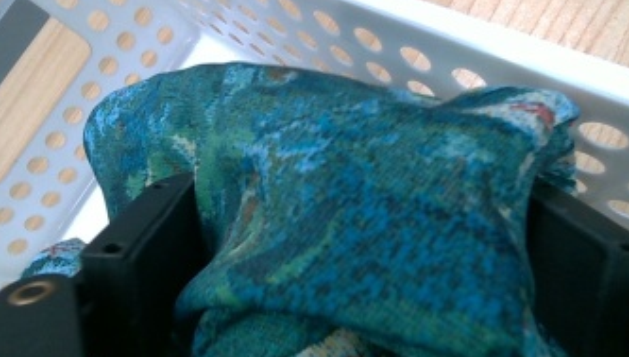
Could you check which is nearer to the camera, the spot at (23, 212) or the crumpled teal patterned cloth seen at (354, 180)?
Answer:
Going with the crumpled teal patterned cloth seen at (354, 180).
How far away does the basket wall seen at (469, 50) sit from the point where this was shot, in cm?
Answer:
It's roughly 8.3 centimetres from the lens.
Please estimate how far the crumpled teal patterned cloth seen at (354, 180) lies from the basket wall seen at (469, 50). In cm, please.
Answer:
Looks like 4.1 centimetres.
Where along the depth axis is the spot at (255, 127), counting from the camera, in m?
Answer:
Maybe 0.074 metres.
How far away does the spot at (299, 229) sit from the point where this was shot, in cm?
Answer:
6.2 centimetres or so.
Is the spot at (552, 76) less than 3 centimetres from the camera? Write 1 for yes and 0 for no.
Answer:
0
